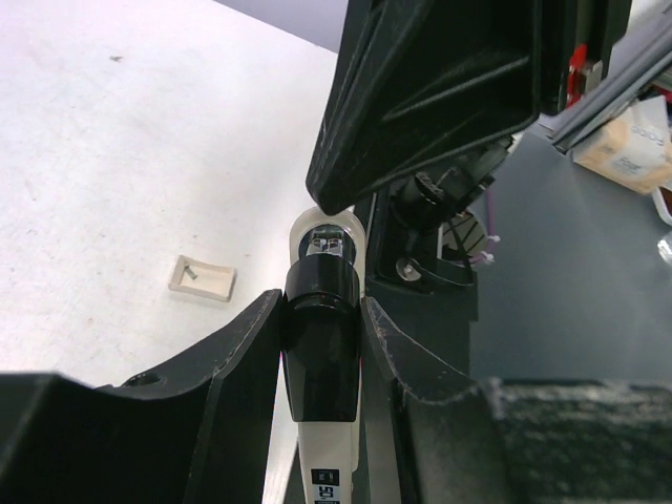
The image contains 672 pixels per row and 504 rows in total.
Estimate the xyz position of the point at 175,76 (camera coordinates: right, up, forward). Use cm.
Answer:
(-18.9, 21.6, 49.0)

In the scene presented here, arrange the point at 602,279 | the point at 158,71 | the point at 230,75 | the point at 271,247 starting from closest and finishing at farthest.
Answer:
the point at 271,247, the point at 158,71, the point at 230,75, the point at 602,279

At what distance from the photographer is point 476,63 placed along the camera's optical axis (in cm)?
12.8

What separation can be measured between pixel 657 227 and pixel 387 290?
0.519 m

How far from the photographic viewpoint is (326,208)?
14.2 cm

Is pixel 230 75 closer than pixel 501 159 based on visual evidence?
No

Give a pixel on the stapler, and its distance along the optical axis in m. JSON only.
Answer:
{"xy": [323, 352], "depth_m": 0.091}

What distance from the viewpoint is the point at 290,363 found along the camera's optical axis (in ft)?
0.278

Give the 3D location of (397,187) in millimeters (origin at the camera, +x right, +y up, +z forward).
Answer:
(73, 79, 475)

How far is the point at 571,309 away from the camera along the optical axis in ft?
1.684

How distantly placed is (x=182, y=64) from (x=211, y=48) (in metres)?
0.053

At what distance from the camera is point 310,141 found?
19.96 inches

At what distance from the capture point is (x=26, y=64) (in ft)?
1.420

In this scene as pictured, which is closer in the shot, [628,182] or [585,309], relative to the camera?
[585,309]

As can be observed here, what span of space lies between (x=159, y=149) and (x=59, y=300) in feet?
0.603

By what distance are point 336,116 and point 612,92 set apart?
62.8 cm

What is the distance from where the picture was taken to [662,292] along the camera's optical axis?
585 millimetres

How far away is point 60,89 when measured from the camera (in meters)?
0.431
